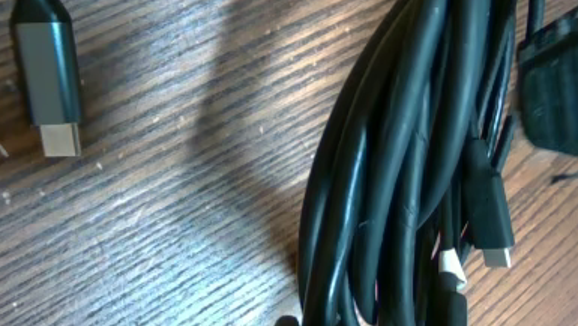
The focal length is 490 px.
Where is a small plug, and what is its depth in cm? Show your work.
Position in the image: (45, 56)
Endpoints: (13, 32), (70, 23)
Span in pixels = sqrt((70 - 13)^2 + (32 - 23)^2) = 58 px
Actual span ≈ 1.1 cm
Distance from the camera = focal length * actual span / span in pixels = 490 * 1.1 / 58 = 9.3 cm
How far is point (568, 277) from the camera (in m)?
0.230
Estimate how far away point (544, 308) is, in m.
0.228
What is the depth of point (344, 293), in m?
0.093
